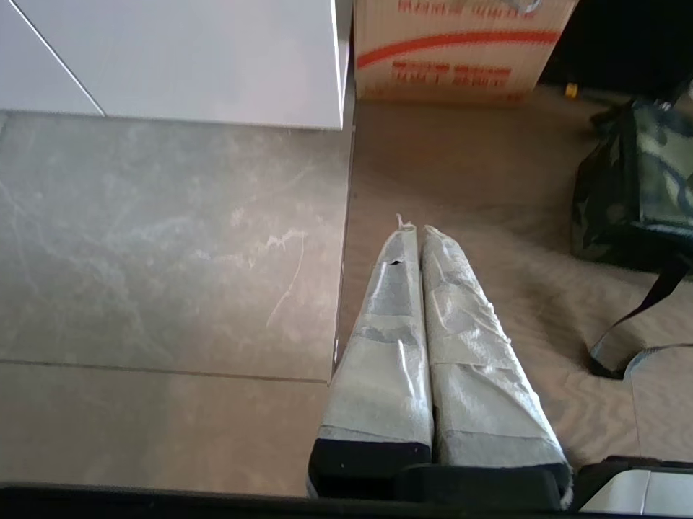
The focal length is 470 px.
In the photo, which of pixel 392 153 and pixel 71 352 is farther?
pixel 392 153

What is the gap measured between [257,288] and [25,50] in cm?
41.6

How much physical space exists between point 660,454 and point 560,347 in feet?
0.640

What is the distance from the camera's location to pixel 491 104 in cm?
81.8

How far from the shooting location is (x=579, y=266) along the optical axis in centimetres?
71.5

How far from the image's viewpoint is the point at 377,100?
2.745 feet

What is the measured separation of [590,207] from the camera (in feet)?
2.220

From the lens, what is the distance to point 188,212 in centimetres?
76.8

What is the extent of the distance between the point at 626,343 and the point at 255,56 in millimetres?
655

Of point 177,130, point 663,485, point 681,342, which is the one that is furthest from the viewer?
point 177,130

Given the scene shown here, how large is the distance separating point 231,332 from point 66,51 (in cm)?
41.5

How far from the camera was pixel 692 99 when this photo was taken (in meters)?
0.819

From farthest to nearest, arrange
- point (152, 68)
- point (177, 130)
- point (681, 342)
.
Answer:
point (177, 130)
point (681, 342)
point (152, 68)

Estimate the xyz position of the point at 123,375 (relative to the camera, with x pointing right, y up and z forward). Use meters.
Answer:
(-0.315, -0.166, 0.677)

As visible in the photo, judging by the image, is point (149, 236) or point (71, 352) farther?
point (149, 236)

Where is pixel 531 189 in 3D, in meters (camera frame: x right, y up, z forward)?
(0.315, 0.119, 0.766)

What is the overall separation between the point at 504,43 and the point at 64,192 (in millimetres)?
736

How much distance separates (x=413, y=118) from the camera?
0.822 metres

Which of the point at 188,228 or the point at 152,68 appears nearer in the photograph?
the point at 152,68

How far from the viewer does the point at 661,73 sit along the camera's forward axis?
2.514 feet

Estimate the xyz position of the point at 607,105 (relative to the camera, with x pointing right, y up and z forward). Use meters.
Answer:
(0.481, 0.283, 0.823)

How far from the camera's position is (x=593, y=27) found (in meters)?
0.701

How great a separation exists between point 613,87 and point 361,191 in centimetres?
50.1
